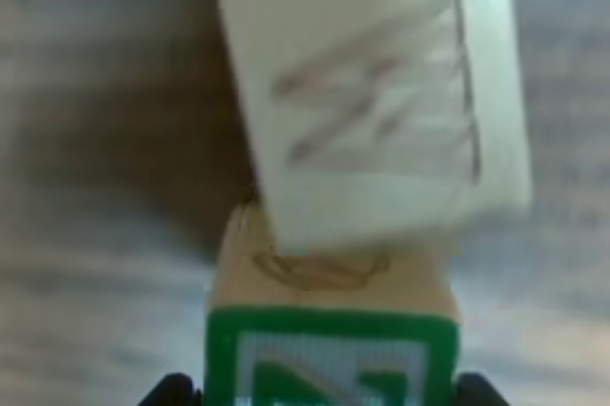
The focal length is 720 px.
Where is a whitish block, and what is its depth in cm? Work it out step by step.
Location: (370, 34)
Edge pixels: (247, 117), (519, 68)
Size in the image = √((519 − 247)² + (117 − 68)²) = 276 px
Physical size ≈ 2.9 cm
Distance from the camera = focal length × physical size / size in the image = 720 × 2.9 / 276 = 7.6 cm
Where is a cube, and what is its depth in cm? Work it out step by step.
Location: (332, 325)
Edge pixels: (206, 349), (449, 382)
Size in the image = √((449 − 206)² + (382 − 349)²) = 245 px
Physical size ≈ 2.9 cm
Distance from the camera = focal length × physical size / size in the image = 720 × 2.9 / 245 = 8.5 cm
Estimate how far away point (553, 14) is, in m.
0.101
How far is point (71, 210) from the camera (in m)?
0.112
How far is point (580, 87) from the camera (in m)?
0.105
